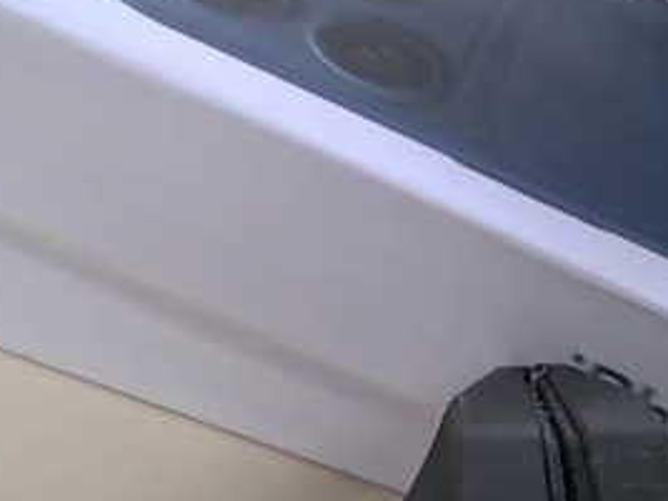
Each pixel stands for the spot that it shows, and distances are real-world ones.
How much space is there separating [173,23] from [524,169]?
38 millimetres

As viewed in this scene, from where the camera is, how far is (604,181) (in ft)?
0.343

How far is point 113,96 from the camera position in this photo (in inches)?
3.78

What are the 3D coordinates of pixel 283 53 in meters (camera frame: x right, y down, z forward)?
(-0.005, -0.020, 0.105)

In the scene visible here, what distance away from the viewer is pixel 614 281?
9.1 centimetres

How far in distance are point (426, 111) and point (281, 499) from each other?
4.8cm

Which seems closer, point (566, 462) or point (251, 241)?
point (566, 462)

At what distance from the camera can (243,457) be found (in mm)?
120

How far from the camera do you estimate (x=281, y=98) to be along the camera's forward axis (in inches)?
3.87

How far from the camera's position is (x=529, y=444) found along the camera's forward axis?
7.5cm

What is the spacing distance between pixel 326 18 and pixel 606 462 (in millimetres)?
64

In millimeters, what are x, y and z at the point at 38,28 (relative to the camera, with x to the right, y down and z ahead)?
(-26, -20, 94)

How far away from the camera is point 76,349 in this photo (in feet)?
0.393

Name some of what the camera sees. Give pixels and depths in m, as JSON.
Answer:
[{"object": "white box", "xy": [146, 356], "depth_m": 0.119}]

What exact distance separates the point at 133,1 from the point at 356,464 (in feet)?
0.187

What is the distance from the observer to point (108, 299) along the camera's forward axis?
116 mm
